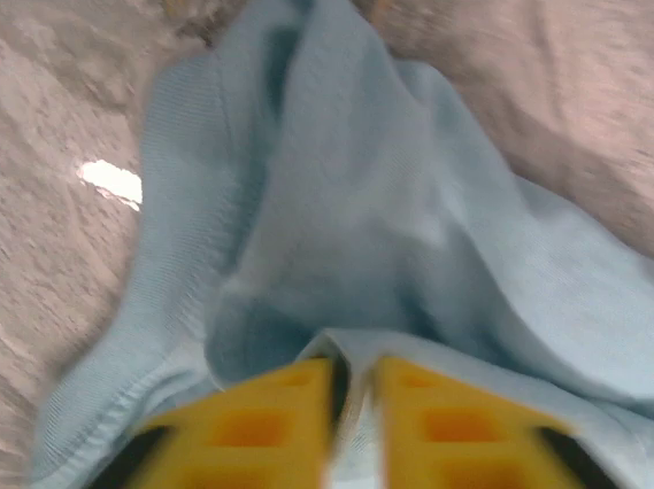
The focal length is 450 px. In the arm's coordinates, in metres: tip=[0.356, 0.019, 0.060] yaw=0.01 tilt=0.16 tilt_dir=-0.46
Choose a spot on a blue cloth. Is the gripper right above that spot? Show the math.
Blue cloth: pixel (327, 189)
Going straight down, the gripper lands at: (353, 383)
Error right in the image ~ -0.002 m
Error up in the image ~ 0.029 m
Image right, in the arm's axes = (cos(yaw), sin(yaw)) = (cos(0.01), sin(0.01)) = (1.000, 0.010)
Image up, in the arm's axes = (-sin(yaw), cos(yaw)) = (-0.010, 1.000)
Move = error right * image right + error up * image up = -0.002 * (1.000, 0.010) + 0.029 * (-0.010, 1.000) = (-0.002, 0.029) m
Goal = tip + move = (0.356, 0.019) + (-0.002, 0.029) = (0.354, 0.048) m
Distance to move = sqrt((-0.002)**2 + 0.029**2) = 0.029 m
Lined up (within 0.02 m)? 0.029 >= 0.02, so no
